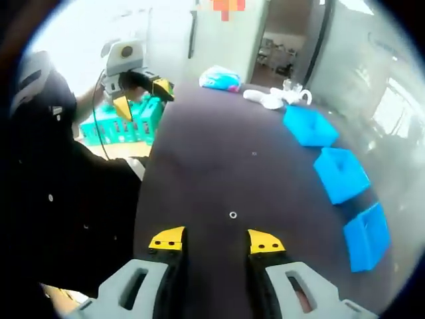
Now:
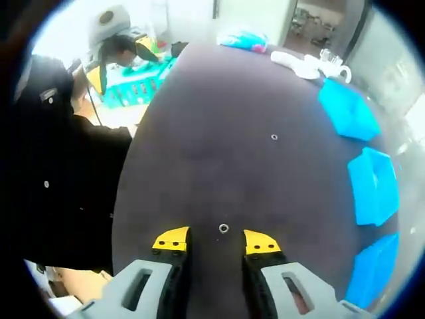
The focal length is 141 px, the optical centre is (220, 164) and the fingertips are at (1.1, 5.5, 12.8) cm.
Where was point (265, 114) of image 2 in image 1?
[244, 139]
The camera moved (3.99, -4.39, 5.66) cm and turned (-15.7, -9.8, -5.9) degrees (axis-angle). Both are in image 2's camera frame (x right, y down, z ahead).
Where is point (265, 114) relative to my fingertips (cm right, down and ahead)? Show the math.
Same point in image 1: (244, 139)
Lens distortion: too large to triangulate
Depth by eye ≈ 19.4 cm
Right of the camera ≈ 6.8 cm
Down from the camera ≈ -7.4 cm
Offset = (right, down, depth) - fingertips = (6.8, -7.4, 19.4) - (1.1, 5.5, 12.8) = (5.7, -12.9, 6.6) cm
Between the fingers? no
